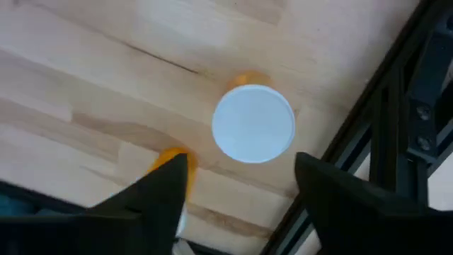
Measure the width of the orange bottle from the image. Round it. -> about 5 cm
For this image, determine the depth of the orange bottle. Round it. -> about 13 cm
